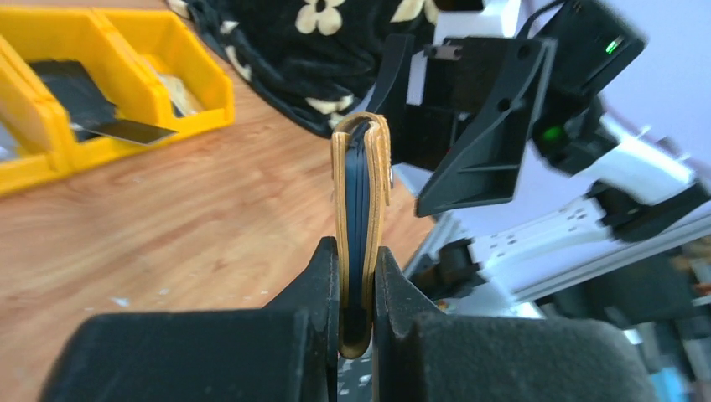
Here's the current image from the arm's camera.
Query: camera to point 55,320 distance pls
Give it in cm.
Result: 33.5
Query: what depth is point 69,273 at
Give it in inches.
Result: 14.2
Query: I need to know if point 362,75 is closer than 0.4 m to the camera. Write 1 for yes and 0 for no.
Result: 0
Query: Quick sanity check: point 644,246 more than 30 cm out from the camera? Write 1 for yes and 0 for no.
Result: 1
